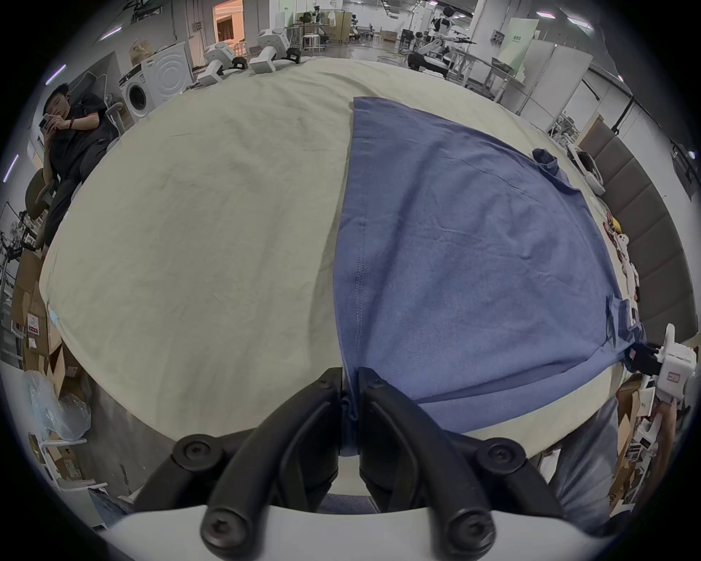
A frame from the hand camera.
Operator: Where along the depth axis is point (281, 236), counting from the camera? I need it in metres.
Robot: Roughly 0.160 m from the viewpoint.
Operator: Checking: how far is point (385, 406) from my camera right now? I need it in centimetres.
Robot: That's 7.1 cm.
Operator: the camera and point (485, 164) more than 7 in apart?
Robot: yes
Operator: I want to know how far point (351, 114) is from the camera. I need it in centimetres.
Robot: About 25.2 cm from the camera.
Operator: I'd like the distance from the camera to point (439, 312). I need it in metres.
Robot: 0.150 m or so.
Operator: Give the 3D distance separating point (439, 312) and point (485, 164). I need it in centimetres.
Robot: Estimated: 26.5 cm.
